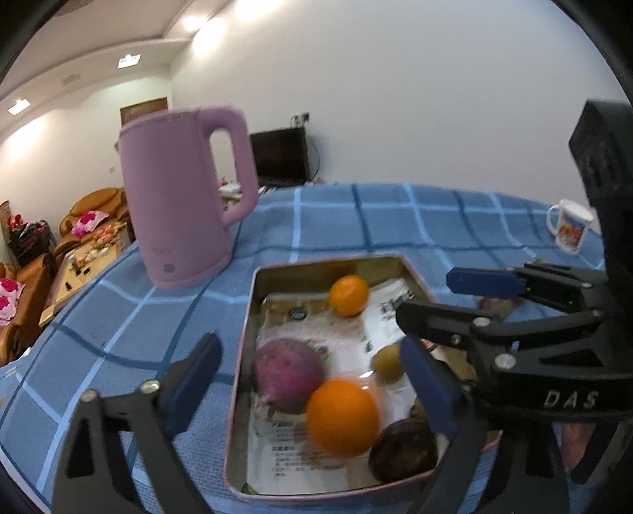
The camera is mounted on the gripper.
* **camera depth of the blue checked tabletop at pixel (396, 222):** 38.1 cm
* **the big orange at pixel (342, 415) distance from viewpoint:** 10.5 cm
* **the spot at pixel (156, 192)/the tray at pixel (241, 380) closer to camera:** the tray at pixel (241, 380)
* **the pink kettle at pixel (186, 198) distance from lens:** 25.9 cm
